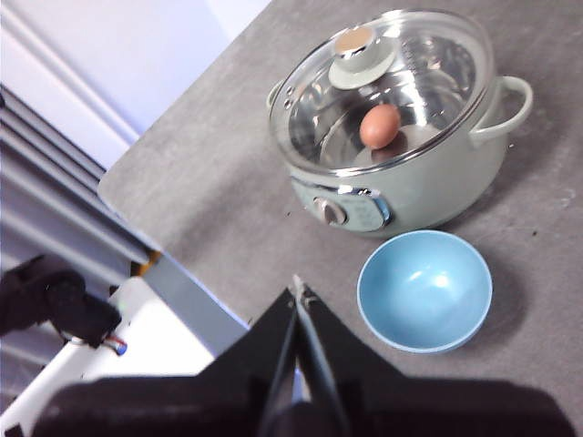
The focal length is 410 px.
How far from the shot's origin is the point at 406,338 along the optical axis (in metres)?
0.39

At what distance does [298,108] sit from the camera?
496 mm

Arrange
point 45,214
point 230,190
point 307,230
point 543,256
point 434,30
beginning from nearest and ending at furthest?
point 543,256 → point 434,30 → point 307,230 → point 230,190 → point 45,214

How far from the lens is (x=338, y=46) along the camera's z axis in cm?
40.1

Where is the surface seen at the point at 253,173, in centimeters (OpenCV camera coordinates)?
(-7.3, -7.1, 66.1)

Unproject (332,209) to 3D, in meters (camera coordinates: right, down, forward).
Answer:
(0.034, -0.008, 0.423)

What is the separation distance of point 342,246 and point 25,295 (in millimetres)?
355

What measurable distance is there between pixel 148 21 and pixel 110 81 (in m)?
0.24

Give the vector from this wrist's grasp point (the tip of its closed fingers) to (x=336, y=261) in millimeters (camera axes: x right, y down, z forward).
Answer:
(46, 28, 366)

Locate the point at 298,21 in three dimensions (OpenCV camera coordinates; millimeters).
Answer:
(-1, -418, 878)

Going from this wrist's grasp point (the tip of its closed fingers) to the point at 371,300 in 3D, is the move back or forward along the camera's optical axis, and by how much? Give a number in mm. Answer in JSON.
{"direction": "forward", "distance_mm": 280}

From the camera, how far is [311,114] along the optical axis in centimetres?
50.7

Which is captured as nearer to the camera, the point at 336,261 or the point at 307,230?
the point at 336,261

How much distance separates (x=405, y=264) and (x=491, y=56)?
214 mm

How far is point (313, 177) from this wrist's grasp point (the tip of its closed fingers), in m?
0.29

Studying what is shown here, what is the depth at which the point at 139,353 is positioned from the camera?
0.56 metres

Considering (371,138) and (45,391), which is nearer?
(371,138)

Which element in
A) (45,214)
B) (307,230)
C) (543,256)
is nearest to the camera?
(543,256)

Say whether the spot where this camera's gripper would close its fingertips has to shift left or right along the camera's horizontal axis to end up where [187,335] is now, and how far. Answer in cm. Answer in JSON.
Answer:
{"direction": "left", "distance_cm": 14.6}

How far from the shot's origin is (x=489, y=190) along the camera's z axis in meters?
0.46

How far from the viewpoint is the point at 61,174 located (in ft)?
4.80

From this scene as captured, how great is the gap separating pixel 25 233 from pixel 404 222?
1.44 m

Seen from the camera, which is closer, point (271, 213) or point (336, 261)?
point (336, 261)

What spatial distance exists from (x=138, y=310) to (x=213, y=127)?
372mm

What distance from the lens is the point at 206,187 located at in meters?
0.69

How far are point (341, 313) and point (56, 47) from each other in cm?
132.1

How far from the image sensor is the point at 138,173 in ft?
2.67
